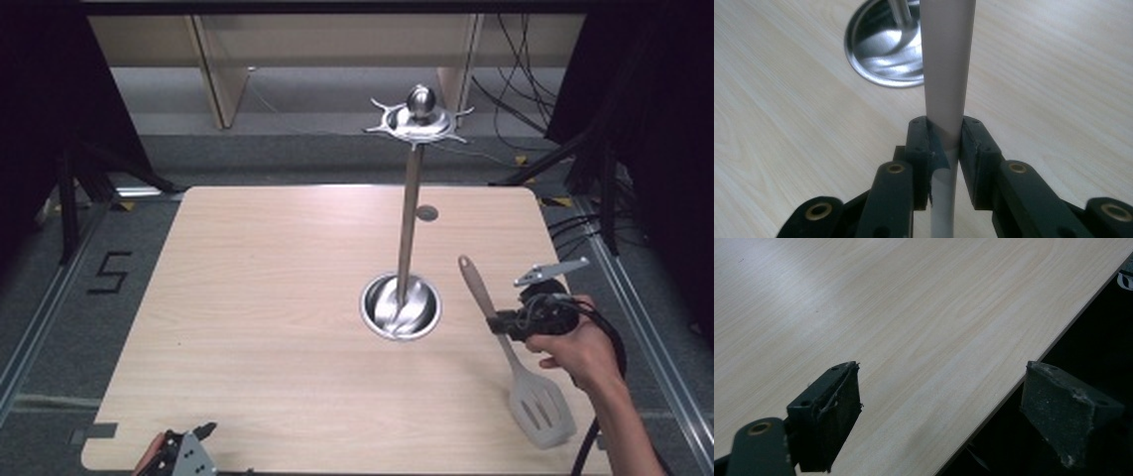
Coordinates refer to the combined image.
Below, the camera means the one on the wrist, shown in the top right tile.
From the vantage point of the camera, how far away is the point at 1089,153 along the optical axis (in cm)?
18.5

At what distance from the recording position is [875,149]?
8.18 inches

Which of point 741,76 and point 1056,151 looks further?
point 741,76

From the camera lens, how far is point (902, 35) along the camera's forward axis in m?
0.239

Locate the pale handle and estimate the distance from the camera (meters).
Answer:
(946,64), 0.070 meters

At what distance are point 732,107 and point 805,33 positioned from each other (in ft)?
0.395

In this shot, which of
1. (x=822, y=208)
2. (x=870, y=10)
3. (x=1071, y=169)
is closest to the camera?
(x=822, y=208)

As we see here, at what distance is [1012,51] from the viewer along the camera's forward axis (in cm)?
22.7

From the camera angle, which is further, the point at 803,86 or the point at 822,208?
the point at 803,86

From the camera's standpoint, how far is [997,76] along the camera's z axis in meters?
0.219

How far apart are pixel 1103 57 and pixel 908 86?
0.650 ft

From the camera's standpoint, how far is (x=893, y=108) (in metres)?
0.220

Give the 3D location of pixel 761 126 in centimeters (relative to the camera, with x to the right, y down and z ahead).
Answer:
(-17.6, 0.8, 23.1)

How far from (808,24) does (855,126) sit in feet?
0.526

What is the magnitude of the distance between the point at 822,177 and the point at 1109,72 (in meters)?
0.295

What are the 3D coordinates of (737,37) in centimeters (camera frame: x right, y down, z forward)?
(-24.4, -10.5, 28.0)

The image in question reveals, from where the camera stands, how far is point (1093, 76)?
0.681 feet

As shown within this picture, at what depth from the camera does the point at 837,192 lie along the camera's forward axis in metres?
0.199
